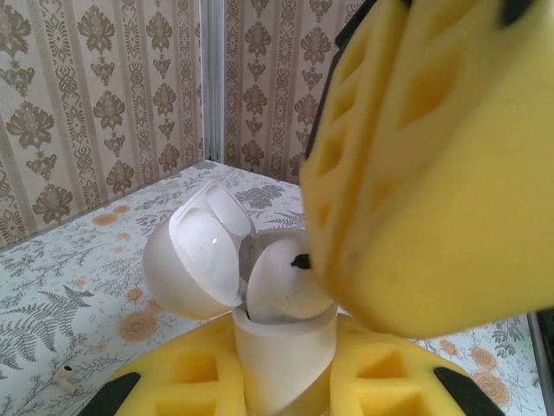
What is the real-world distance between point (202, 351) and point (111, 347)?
14.47 inches

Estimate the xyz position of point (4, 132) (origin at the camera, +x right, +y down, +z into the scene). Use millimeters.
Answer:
(-404, -112, 490)

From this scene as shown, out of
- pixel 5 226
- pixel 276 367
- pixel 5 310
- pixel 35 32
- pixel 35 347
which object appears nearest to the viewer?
pixel 276 367

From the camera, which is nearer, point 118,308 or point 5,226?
point 118,308

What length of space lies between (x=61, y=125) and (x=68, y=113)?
0.078 ft

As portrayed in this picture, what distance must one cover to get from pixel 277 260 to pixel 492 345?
1.535 ft

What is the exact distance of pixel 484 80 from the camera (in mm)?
33

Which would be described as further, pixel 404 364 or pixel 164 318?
pixel 164 318

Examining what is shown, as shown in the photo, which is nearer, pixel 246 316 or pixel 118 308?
pixel 246 316

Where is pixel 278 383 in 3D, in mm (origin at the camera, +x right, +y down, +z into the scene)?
(0, 32, 61)

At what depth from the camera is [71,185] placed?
0.60m

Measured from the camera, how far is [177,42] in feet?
2.38

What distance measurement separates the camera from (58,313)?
0.40 m

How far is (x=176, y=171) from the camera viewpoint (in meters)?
0.83

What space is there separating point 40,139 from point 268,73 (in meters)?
0.48

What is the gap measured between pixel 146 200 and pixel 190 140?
0.25 meters

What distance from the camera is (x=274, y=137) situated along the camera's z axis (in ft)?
2.75

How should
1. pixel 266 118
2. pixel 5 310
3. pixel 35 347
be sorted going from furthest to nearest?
pixel 266 118
pixel 5 310
pixel 35 347

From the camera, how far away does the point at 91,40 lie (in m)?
0.56

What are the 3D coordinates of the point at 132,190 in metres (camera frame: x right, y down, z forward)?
(-0.322, -0.040, 0.731)

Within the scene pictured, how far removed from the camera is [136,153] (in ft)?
2.35

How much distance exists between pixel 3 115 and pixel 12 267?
219 millimetres

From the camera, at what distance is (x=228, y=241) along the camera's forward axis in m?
0.08
